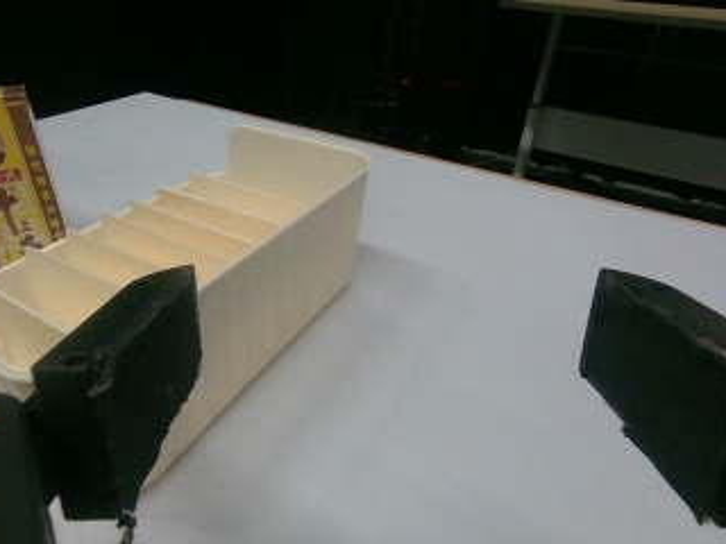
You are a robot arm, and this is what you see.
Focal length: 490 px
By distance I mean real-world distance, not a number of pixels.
Measure how far the spot at pixel (178, 196) and the spot at pixel (71, 236) are from each other.
roughly 7.4 centimeters
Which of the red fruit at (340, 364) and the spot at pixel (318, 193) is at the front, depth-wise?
not in view
Depth check: is the spot at pixel (647, 255) in front of the spot at pixel (60, 155) from the camera's point of view? (Y/N)
Y
At which pixel can you see the tray, and how far away, in cm?
(296, 227), 24.0 centimeters
